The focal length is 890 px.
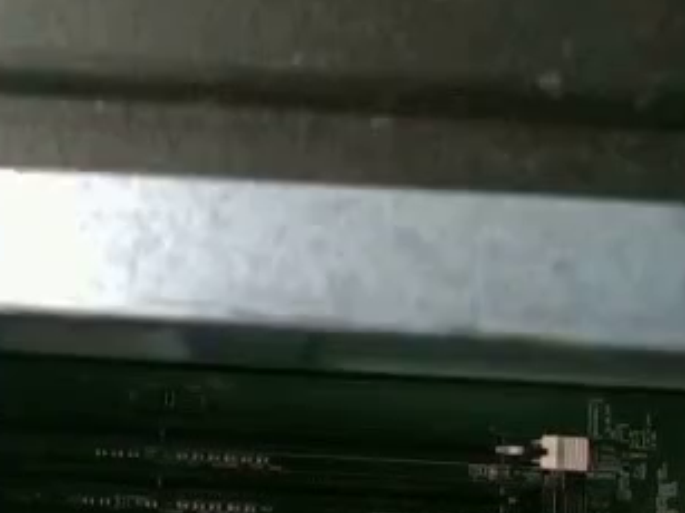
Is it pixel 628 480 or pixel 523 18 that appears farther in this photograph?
pixel 628 480

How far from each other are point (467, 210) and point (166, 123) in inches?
0.56

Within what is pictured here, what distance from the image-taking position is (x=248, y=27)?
41 mm

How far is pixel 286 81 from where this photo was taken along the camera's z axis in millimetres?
41

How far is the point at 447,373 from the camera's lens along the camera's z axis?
18.6 centimetres

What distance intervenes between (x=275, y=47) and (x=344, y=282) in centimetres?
1.1

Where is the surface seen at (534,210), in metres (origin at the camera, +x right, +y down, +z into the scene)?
(0.009, -0.002, 0.041)

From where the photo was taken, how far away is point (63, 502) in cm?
17.7

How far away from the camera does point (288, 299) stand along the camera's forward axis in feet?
0.130

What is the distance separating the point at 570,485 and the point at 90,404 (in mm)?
100

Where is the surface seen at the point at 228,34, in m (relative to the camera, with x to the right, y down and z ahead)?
(-0.005, -0.010, 0.041)

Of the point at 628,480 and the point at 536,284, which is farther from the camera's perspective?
the point at 628,480

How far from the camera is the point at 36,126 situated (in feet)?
0.131

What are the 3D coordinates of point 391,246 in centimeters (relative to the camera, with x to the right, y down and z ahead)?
(0.2, 0.0, 4.0)

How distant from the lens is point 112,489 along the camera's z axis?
17.8 cm

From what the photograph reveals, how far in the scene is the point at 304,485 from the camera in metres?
0.180

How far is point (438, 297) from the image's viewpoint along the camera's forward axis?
1.58 inches

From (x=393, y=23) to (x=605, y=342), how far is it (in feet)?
0.057

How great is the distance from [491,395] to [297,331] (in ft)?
0.503
